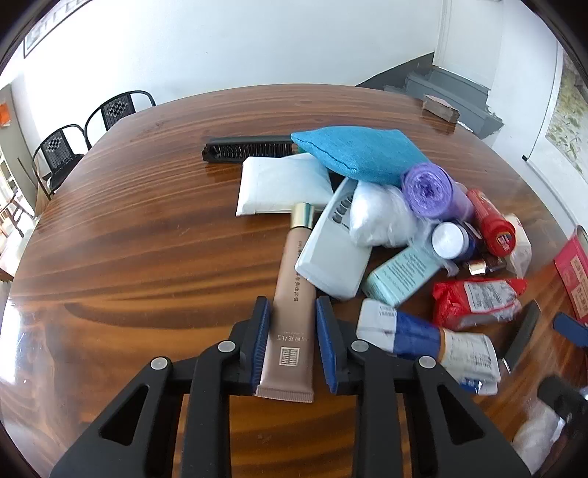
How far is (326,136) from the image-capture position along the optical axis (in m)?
0.155

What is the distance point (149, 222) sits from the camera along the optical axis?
0.166 m

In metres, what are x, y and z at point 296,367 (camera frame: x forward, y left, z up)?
(0.094, -0.003, -0.055)

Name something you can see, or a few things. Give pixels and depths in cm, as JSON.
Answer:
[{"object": "black comb-like bar", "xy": [246, 151], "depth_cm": 20.2}, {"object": "white packet", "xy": [283, 184], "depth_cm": 15.5}, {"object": "beige cosmetic tube", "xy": [294, 313], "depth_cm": 10.8}, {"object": "white remote control", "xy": [331, 254], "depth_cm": 11.3}, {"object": "teal pouch", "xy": [360, 154], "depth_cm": 14.1}, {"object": "red snack wrapper", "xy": [478, 302], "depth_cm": 9.0}]

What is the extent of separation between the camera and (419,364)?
0.063 meters

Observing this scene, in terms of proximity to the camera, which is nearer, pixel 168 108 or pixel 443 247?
pixel 443 247

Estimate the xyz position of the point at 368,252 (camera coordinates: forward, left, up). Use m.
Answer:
(0.116, -0.042, -0.003)

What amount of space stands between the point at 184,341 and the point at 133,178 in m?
0.214

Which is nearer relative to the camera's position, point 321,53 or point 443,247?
point 443,247

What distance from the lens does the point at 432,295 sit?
0.375 feet

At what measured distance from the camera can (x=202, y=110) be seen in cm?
32.9

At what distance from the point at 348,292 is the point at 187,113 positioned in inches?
16.37

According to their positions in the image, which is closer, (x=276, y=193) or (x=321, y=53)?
(x=276, y=193)

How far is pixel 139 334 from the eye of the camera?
10.9cm

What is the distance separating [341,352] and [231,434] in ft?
0.230

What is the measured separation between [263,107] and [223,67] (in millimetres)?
1472

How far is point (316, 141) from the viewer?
0.516 feet

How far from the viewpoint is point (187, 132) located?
0.891ft
